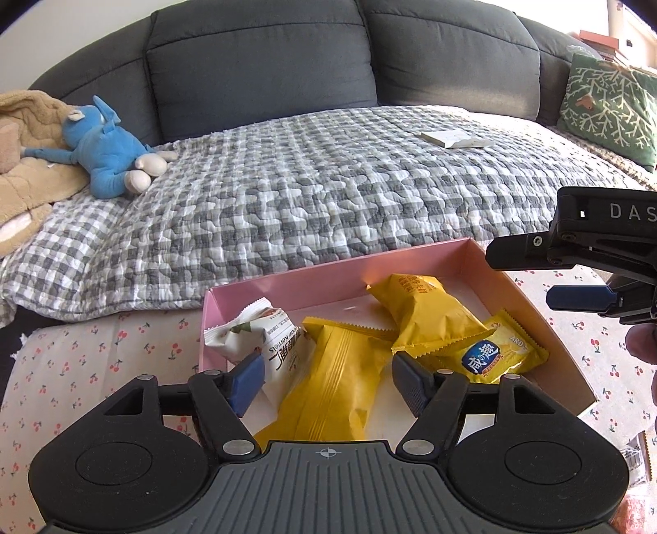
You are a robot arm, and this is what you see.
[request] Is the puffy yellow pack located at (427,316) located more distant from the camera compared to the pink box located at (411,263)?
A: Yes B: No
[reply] B: No
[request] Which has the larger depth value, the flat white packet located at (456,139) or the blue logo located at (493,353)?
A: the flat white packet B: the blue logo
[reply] A: the flat white packet
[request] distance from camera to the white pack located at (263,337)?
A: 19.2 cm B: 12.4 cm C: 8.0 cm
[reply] A: 19.2 cm
